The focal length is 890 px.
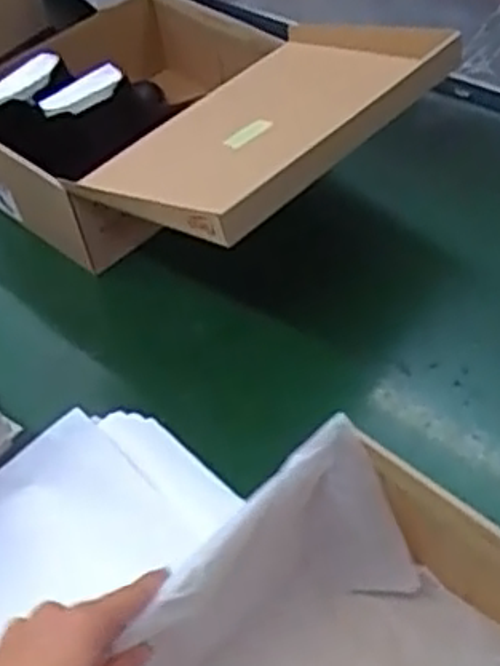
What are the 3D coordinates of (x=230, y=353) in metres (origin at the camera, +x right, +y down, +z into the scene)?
(-0.019, 0.021, 0.912)

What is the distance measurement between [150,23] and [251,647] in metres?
0.84

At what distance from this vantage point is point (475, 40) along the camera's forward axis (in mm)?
1174

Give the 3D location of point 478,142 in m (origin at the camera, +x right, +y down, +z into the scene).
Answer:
(0.273, -0.227, 1.044)

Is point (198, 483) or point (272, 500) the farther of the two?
point (198, 483)

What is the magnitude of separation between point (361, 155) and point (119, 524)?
0.50 m

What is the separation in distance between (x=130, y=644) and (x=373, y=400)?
1.277 ft

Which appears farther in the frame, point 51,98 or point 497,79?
point 497,79

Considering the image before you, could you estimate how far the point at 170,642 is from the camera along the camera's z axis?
0.62 m

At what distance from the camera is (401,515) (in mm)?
655

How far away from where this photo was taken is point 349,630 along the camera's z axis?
25.75 inches

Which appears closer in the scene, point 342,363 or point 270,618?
point 270,618

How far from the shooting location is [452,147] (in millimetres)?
1045

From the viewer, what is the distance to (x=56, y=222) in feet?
3.42

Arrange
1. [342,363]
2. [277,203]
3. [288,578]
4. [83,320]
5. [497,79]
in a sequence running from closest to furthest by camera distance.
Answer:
[288,578] → [277,203] → [342,363] → [83,320] → [497,79]

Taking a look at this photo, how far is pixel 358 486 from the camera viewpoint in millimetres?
654

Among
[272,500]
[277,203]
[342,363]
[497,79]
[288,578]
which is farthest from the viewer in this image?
[497,79]

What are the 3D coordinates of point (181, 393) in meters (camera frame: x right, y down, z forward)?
(-0.067, 0.059, 0.898)

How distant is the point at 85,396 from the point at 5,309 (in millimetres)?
201

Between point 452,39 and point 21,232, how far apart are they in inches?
22.23

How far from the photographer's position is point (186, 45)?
118.5 cm

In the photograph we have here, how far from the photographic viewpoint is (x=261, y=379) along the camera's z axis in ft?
2.92

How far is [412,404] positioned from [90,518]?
1.024 ft
